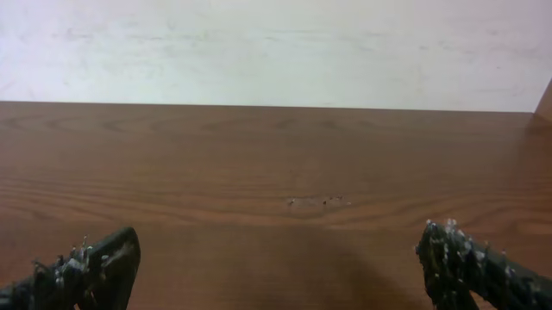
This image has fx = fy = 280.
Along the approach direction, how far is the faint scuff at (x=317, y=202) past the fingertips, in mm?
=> Looks like 227 mm.
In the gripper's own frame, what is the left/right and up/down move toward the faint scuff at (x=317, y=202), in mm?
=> It's 55 mm to the right and 134 mm down in the gripper's frame.
